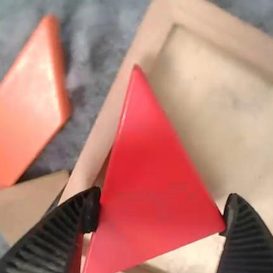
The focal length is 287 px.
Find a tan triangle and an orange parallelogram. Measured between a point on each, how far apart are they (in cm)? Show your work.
Tan triangle: at (24, 205), depth ≈ 13.1 cm
Orange parallelogram: at (24, 119), depth ≈ 11.2 cm
Gap across the image ≈ 3.8 cm
Depth gap = 13.1 - 11.2 = 1.9 cm
Total distance = sqrt(gap across the image^2 + depth gap^2) = sqrt(3.8^2 + 1.9^2) = 4.2 cm
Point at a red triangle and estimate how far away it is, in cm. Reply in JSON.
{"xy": [145, 170], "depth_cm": 10.3}
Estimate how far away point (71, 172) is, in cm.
12.5
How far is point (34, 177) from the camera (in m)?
0.130
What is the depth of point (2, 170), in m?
0.124
